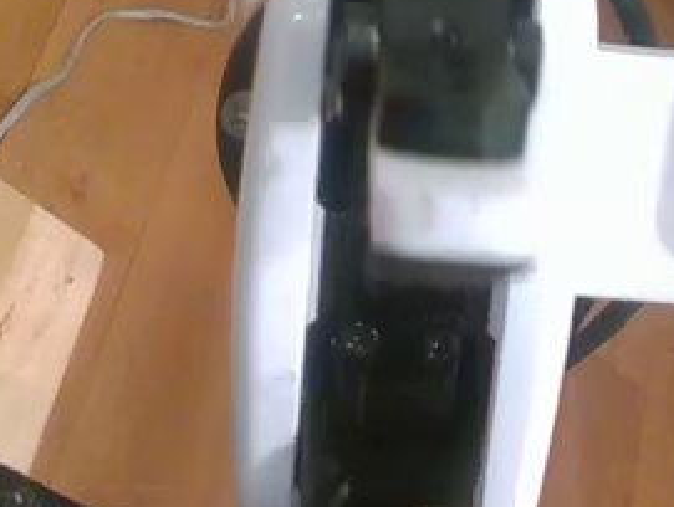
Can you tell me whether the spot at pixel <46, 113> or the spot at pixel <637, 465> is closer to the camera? spot at pixel <46, 113>
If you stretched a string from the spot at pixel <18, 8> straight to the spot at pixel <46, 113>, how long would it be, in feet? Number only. 0.4
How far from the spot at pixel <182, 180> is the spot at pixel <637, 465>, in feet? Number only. 3.1
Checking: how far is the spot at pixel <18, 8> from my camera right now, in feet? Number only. 6.1
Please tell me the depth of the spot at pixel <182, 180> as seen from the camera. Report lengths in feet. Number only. 6.5
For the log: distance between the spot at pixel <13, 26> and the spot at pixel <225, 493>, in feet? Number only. 2.0
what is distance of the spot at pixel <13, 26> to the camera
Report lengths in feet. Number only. 6.0
